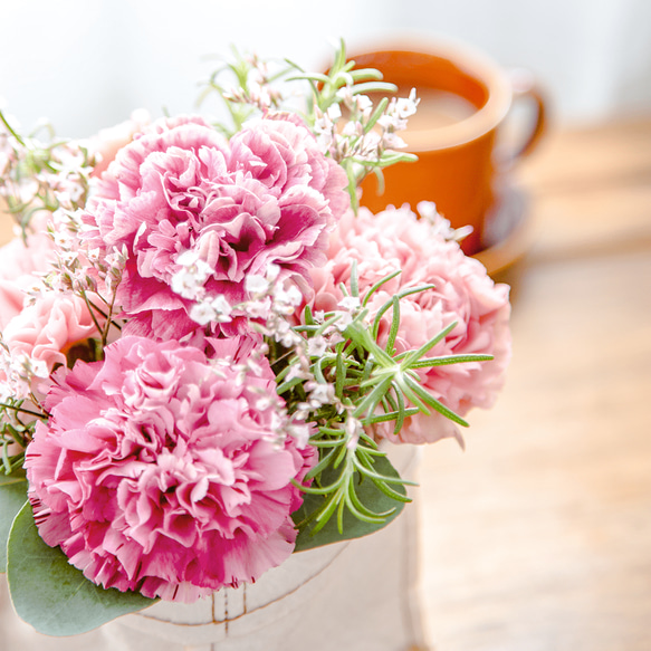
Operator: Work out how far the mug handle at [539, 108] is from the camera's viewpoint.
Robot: around 50.7 cm
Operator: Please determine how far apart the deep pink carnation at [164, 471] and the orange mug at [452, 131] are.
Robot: around 23.4 cm
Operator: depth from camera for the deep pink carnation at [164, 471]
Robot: around 25.0 cm
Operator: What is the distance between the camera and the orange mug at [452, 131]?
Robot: around 44.0 cm
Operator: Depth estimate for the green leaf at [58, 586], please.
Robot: around 26.7 cm
